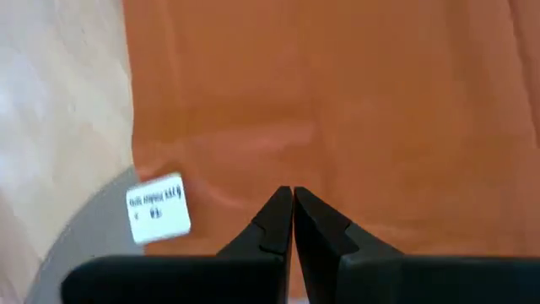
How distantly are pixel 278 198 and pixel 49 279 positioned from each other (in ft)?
0.695

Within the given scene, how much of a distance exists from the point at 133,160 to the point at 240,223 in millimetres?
84

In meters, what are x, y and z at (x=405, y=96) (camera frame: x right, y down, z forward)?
(0.079, -0.031, 0.159)

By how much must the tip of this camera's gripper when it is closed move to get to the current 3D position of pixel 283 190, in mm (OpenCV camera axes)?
(-5, -5, -13)

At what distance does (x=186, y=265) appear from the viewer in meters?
0.034

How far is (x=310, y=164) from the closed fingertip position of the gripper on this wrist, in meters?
0.061

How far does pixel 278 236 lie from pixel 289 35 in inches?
5.40

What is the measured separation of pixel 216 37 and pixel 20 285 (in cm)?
23.0

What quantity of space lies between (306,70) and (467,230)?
13.0 centimetres

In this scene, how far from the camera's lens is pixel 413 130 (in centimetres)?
15.7

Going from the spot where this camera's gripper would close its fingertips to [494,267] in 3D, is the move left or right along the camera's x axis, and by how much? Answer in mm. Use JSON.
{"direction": "right", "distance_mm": 18}

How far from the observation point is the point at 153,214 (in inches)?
7.39

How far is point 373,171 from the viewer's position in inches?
6.35

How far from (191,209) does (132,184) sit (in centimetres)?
4.4

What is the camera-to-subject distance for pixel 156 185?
186mm

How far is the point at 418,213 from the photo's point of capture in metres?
0.157

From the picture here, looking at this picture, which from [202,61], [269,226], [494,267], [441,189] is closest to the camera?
[494,267]

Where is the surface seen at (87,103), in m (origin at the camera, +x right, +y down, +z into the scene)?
(-0.127, -0.033, 0.191)

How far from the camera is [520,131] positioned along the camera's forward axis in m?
0.149

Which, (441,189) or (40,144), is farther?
(40,144)

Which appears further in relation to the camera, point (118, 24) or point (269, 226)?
point (118, 24)

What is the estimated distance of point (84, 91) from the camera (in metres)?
0.192

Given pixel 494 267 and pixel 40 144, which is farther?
pixel 40 144

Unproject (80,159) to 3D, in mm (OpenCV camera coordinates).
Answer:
(-133, 6, 192)

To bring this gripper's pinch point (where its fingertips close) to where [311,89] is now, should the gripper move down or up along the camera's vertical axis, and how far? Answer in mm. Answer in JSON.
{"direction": "up", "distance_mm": 55}

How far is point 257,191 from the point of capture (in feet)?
0.580

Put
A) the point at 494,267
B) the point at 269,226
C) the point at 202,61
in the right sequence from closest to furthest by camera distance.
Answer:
the point at 494,267 < the point at 269,226 < the point at 202,61
